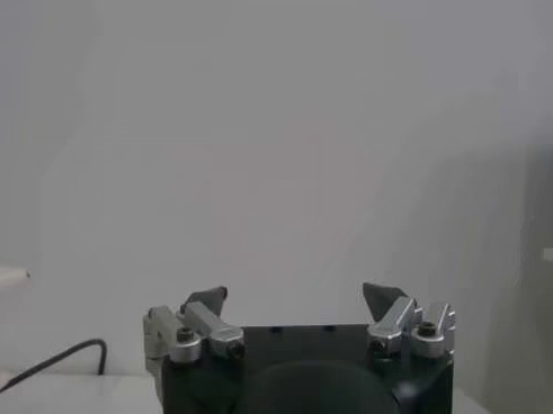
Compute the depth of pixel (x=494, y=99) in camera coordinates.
57.7cm
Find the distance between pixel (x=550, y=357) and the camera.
57.0cm
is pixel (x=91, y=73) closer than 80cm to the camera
Yes
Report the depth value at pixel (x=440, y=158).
56.3cm
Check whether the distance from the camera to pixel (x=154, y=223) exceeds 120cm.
No
